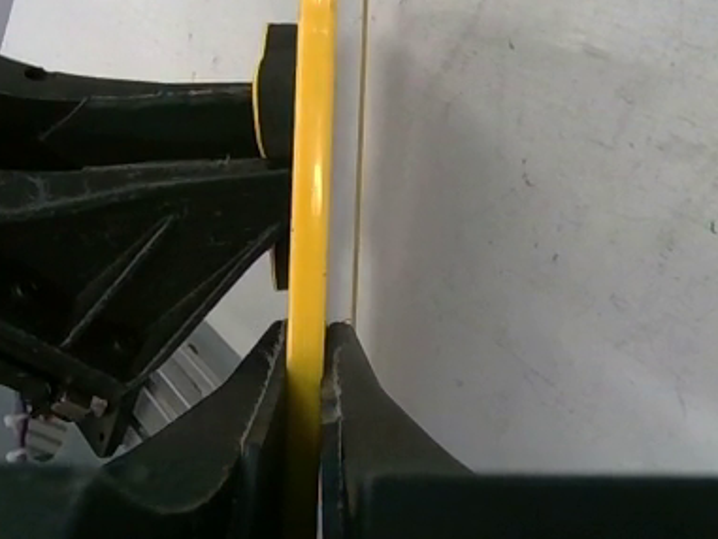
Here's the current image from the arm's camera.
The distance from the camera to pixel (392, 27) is 345 mm.
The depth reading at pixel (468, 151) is 312 mm.
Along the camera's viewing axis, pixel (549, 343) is 281 mm out.
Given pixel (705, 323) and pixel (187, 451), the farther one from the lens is pixel (705, 323).
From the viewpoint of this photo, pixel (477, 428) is 299 mm away.
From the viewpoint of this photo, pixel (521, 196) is 293 mm away.
